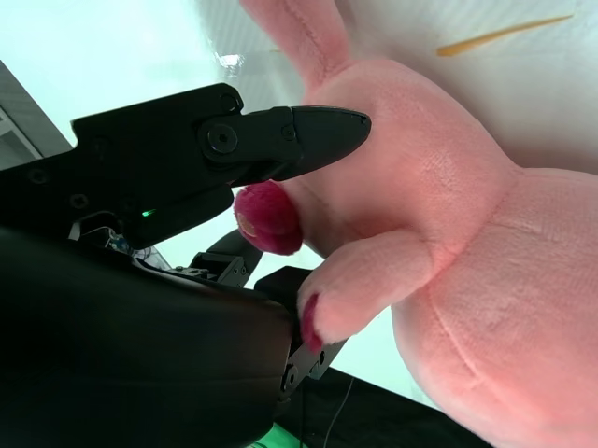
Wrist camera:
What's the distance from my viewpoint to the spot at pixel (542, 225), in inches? The spot at pixel (542, 225) sits about 4.2 inches away.
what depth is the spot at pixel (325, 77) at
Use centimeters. 12.3 centimeters, roughly.
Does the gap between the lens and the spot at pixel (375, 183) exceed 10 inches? no
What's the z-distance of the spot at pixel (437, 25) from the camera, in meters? I'd estimate 0.141 meters.
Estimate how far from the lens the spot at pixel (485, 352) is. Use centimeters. Its depth is about 10.4 centimeters.
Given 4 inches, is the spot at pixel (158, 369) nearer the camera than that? yes
